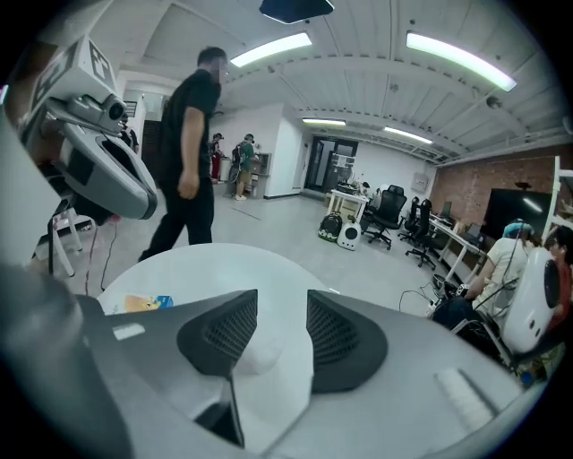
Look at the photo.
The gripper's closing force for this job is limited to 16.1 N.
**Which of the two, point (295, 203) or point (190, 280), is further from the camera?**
Point (295, 203).

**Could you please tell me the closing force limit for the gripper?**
The gripper's closing force is limited to 16.1 N.

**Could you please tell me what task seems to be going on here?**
The gripper seems to be reaching over a round white table towards a pale object between its jaws.

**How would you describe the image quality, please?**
Wide fisheye view, brightly lit, slightly soft

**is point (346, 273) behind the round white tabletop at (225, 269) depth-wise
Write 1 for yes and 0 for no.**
1

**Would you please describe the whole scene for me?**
A two-jawed gripper is held over a round white table in a bright, open workspace with ceiling lights and a brick wall. A person in dark clothes is walking past on the left, while other people are standing in the background or sitting on the right. Desks, black office chairs and a large dark screen can be seen further back.

